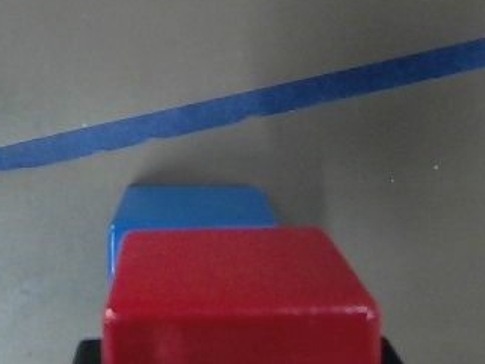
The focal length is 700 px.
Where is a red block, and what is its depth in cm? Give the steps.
Location: (242, 345)
Edges: (103, 356), (378, 356)
Size in pixels = 378 - 103 = 275 px
True size ≈ 5.2 cm
Distance from the camera = focal length · true size / size in pixels = 700 · 5.2 / 275 = 13.2 cm
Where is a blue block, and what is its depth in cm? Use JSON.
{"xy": [148, 206], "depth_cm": 22.4}
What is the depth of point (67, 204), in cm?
25.1
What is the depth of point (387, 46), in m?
0.241
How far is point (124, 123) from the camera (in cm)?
24.6
